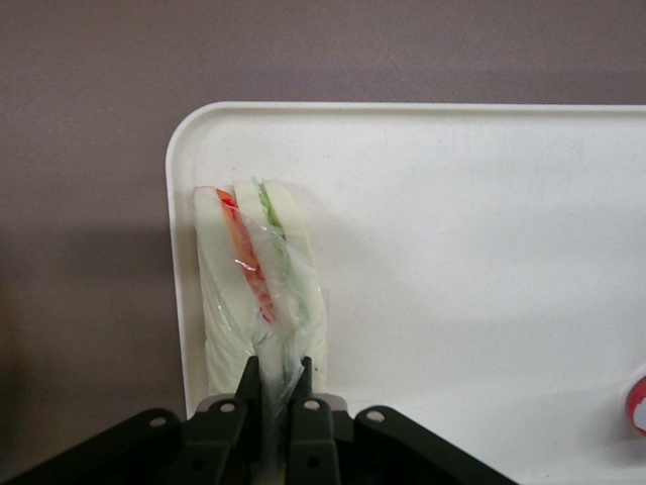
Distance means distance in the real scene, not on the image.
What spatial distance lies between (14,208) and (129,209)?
0.063m

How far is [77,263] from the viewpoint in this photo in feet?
0.740

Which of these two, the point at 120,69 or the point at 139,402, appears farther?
the point at 139,402

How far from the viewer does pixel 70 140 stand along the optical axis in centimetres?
21.2

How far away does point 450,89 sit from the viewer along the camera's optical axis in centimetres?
21.5

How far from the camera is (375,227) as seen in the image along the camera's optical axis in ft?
0.746

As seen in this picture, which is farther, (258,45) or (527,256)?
(527,256)

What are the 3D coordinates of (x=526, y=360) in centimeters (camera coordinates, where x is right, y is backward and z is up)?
(12.9, -25.0, -7.2)

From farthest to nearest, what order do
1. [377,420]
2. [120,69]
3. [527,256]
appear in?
[527,256]
[120,69]
[377,420]

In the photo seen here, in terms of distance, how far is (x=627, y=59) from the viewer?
0.216 meters

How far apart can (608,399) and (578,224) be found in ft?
0.404

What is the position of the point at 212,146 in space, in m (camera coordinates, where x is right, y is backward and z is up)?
(-0.061, -0.212, 0.055)

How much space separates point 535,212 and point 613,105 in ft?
0.236

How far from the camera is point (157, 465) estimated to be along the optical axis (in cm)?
10.3

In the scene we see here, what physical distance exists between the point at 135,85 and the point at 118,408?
0.194 metres

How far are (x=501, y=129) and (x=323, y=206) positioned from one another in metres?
0.109

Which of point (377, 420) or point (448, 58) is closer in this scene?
point (377, 420)

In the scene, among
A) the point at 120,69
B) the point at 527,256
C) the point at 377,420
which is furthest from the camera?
the point at 527,256

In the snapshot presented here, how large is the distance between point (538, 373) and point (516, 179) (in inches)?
5.00

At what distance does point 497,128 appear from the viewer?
8.65 inches

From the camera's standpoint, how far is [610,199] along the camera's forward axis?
0.758ft

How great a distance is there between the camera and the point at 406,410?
253 millimetres

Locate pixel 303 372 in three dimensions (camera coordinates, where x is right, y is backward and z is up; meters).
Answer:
(-0.008, -0.143, -0.046)
